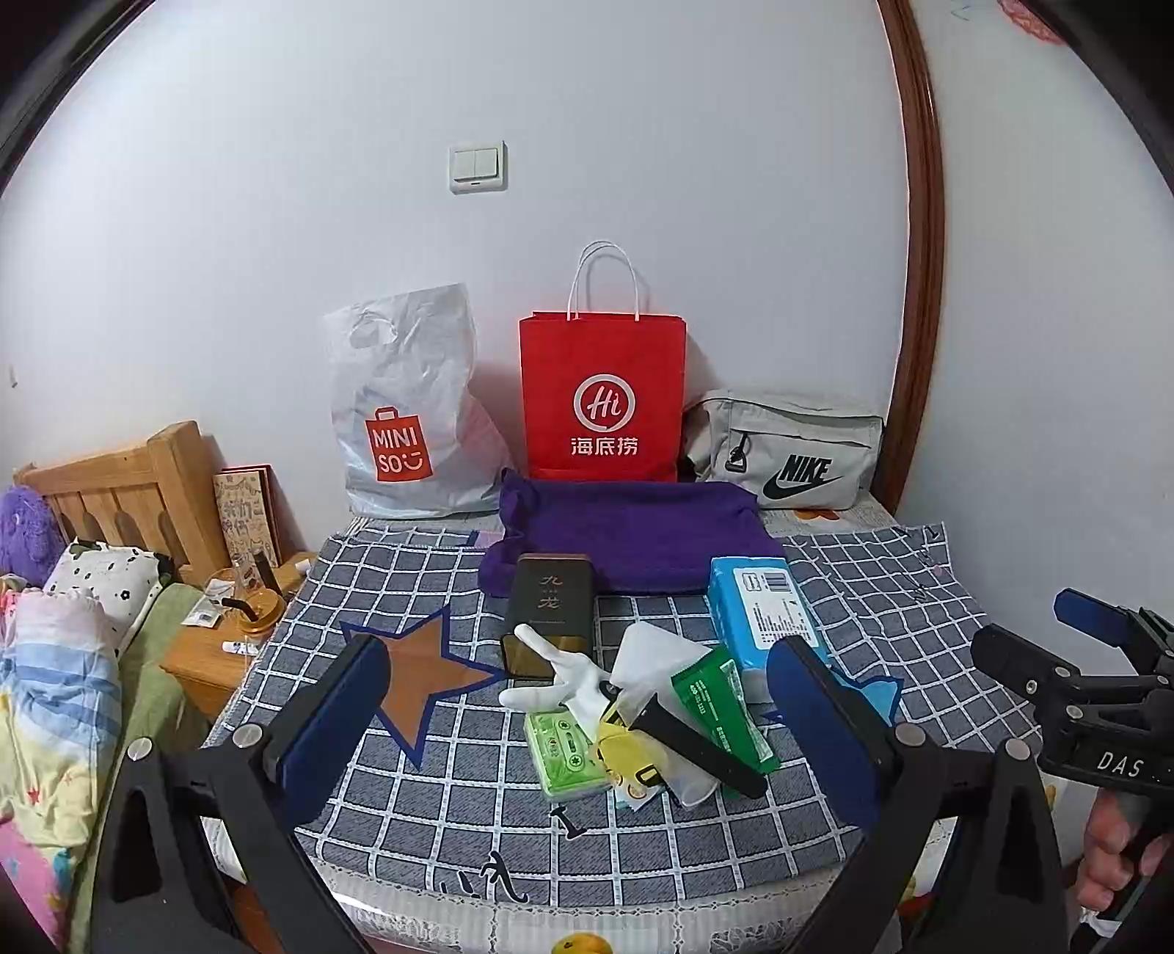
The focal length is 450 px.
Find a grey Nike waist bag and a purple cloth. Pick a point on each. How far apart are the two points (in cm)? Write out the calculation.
Grey Nike waist bag: at (797, 452), depth ≈ 63.4 cm
Purple cloth: at (650, 538), depth ≈ 60.4 cm
Difference in the image plane ≈ 27.1 cm
Depth difference = 63.4 - 60.4 = 3.0 cm
Distance = √(difference in the image plane² + depth difference²) = √(27.1² + 3.0²) = 27.3 cm
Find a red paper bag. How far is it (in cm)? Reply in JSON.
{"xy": [601, 379], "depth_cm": 60.1}
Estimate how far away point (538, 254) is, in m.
0.616
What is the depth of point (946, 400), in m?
0.617
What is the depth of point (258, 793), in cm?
4.7
